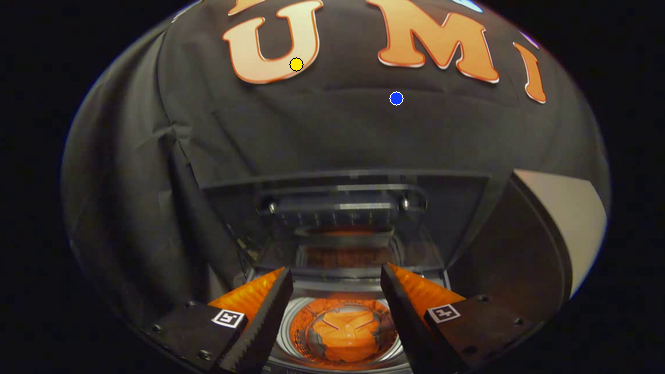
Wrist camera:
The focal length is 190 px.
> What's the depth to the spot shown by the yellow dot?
about 39.5 cm
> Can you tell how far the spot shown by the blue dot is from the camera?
about 42.2 cm
